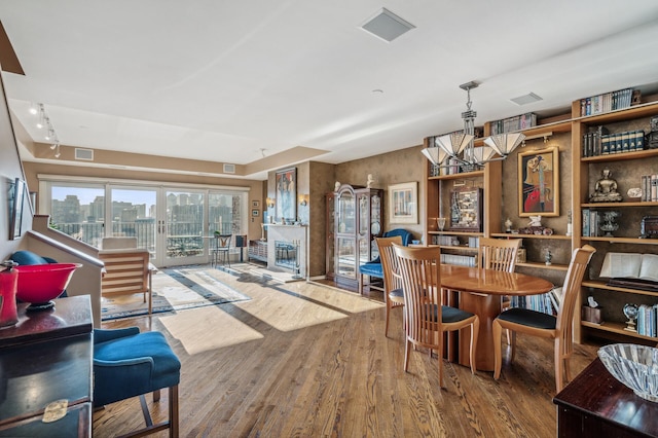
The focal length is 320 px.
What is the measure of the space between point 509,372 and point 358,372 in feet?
4.36

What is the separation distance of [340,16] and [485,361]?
306cm

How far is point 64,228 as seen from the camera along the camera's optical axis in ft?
25.2

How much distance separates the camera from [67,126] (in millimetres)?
5512

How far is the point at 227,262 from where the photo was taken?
959cm

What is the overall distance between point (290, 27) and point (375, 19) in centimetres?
61

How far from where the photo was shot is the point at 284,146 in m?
6.78

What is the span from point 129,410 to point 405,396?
201 centimetres

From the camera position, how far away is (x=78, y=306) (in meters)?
1.60

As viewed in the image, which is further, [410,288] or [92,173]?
[92,173]

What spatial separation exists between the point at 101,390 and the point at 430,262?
7.52ft

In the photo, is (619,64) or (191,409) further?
(619,64)

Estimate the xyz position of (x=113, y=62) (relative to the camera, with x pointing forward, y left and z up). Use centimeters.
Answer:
(280, 188, 137)

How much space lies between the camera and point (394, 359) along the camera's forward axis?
309cm

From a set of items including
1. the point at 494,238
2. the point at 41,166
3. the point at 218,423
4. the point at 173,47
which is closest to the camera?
the point at 218,423

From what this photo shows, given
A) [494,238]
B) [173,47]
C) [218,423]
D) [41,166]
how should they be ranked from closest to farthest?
1. [218,423]
2. [173,47]
3. [494,238]
4. [41,166]

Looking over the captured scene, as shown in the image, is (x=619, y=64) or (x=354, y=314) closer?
(x=619, y=64)

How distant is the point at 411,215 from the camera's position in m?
5.58

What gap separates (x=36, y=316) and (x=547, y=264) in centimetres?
456

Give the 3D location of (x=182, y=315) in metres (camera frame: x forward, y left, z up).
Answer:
(4.45, 2.04, -1.34)

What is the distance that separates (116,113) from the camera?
4.10 meters

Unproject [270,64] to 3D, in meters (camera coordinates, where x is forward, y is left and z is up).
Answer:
(2.83, 0.51, 1.37)

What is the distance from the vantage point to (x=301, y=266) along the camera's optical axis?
7145mm
